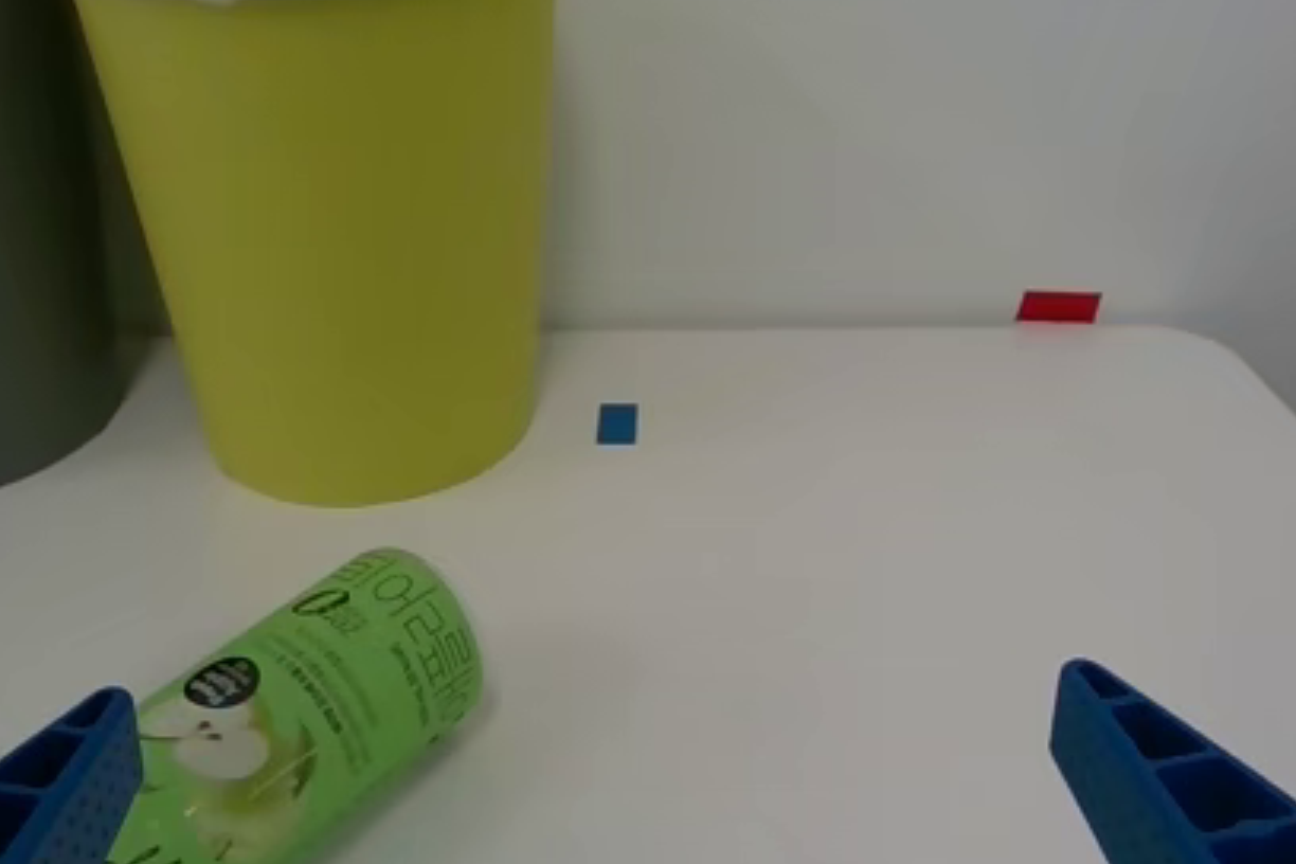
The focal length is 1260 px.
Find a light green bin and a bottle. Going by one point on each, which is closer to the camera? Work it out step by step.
Light green bin: pixel (335, 211), depth ≈ 46.7 cm
Bottle: pixel (268, 776), depth ≈ 34.2 cm
Compare the depths: 34.2 < 46.7
Closer: bottle
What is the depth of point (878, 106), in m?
0.64
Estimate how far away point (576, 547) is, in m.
0.52
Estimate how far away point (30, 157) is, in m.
0.52
